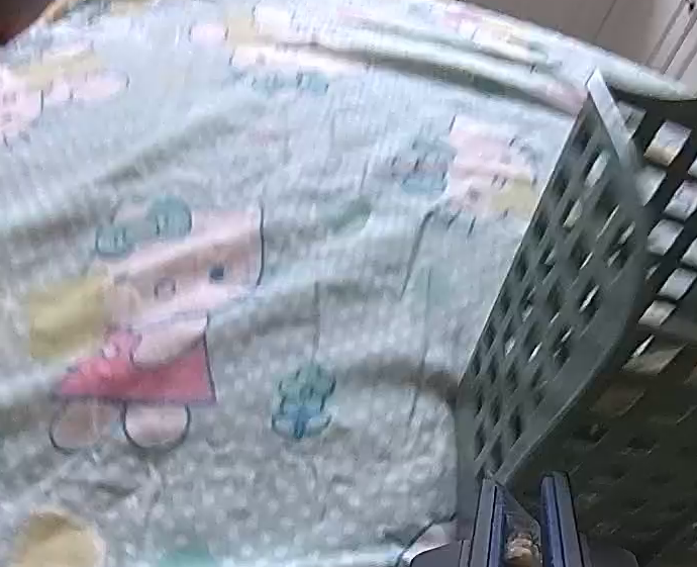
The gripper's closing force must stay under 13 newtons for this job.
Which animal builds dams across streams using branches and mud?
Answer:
The beaver
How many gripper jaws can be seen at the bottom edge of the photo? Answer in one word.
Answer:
Two
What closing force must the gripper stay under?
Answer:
13 newtons
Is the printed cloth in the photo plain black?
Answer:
No, it is a pale greenish cloth with cartoon figures on it.
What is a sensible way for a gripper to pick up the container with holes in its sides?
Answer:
Pinch its top rim gently
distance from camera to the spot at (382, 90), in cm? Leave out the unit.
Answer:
35.9
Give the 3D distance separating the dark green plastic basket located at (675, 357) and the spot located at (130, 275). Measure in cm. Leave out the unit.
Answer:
18.6
